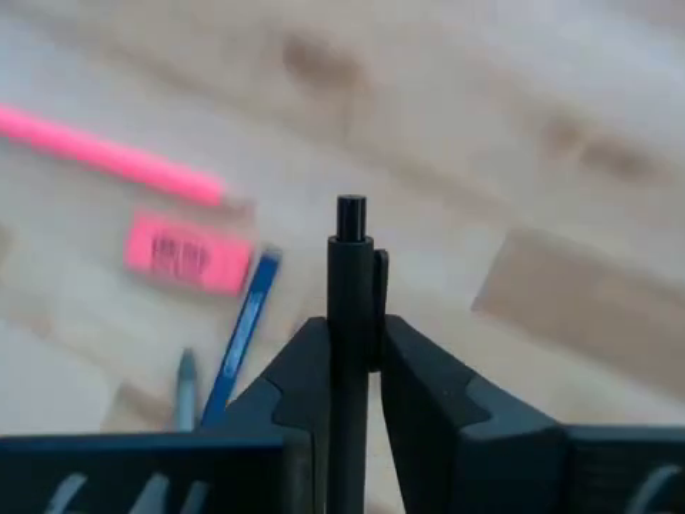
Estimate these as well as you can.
(1) Estimate the distance that separates the surface at column 453, row 112 and the surface at column 413, row 347. In cm, please. Round it.
Solution: Around 13 cm
(2) What depth does the camera see the pink eraser at (cm)? Round it.
Solution: Around 19 cm
(3) Now find how far the surface at column 356, row 163 is from the surface at column 177, row 119. In cm, please. Round it.
Solution: Around 8 cm
(4) Can the camera see the pen right now? (yes/no)
Solution: Yes
